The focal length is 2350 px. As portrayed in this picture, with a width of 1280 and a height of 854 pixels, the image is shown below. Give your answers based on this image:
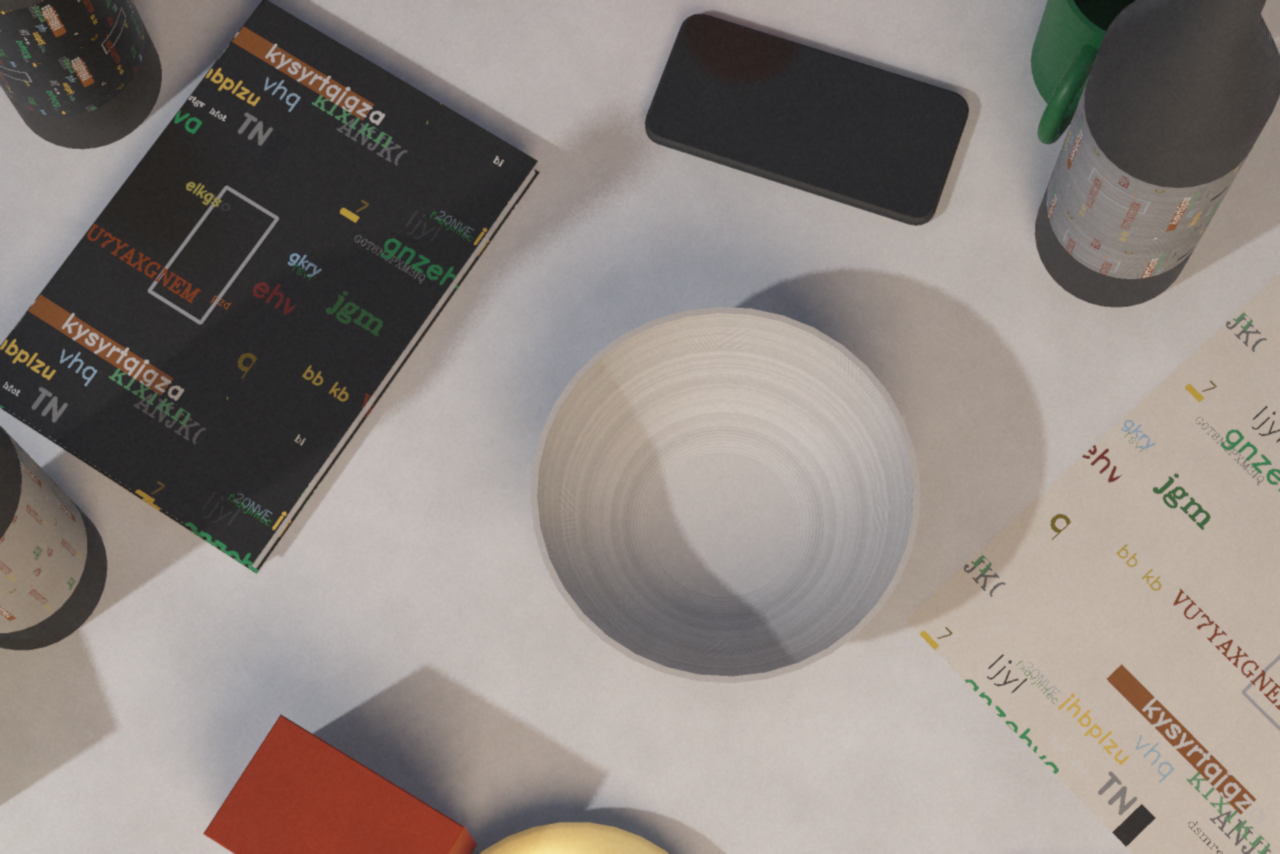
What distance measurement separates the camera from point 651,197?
116.3cm

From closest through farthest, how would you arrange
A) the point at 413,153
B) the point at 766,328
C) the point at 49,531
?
the point at 49,531 < the point at 766,328 < the point at 413,153

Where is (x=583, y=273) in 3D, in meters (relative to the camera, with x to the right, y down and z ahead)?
(-0.028, -0.075, 1.152)

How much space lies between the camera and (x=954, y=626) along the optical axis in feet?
3.601

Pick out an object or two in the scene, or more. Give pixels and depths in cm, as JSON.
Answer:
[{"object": "box", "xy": [325, 805], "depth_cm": 101.3}, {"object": "phone", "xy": [807, 119], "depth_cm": 116.5}]

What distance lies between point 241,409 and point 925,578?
1.096ft

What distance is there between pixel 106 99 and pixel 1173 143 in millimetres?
509

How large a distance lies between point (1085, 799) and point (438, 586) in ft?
1.034

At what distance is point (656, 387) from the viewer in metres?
1.108

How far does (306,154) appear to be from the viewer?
115.7 centimetres

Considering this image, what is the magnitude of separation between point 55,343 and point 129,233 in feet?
0.213

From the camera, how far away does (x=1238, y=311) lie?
3.740ft

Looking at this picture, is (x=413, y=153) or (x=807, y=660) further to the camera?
(x=413, y=153)

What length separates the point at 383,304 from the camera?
1.133 m

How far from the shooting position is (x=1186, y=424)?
1124 millimetres

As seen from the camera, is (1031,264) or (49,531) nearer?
(49,531)

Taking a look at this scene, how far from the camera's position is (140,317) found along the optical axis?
1134 mm

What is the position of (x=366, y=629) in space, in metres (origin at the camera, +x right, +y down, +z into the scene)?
(-0.128, 0.095, 1.103)
